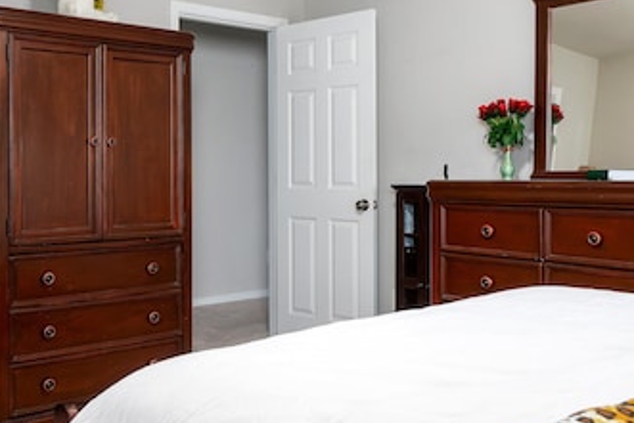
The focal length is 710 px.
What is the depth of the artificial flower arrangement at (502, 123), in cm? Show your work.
Endpoints: (477, 110), (533, 110)
Physical size ≈ 28.0 cm
Apparent size = 533 - 477 = 56 px
Depth = focal length × physical size / apparent size = 710 × 28.0 / 56 = 355.0 cm
